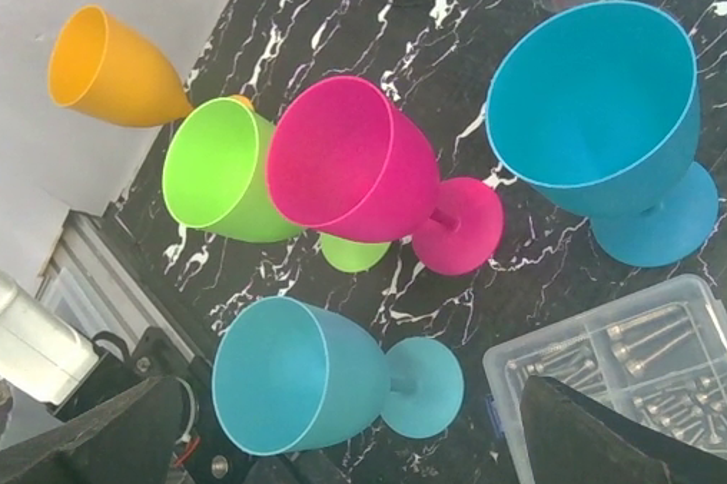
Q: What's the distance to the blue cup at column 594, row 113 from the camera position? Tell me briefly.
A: The blue cup at column 594, row 113 lies at roughly 32.1 cm from the camera.
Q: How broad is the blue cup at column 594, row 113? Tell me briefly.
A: In reality, the blue cup at column 594, row 113 is 8.0 cm wide.
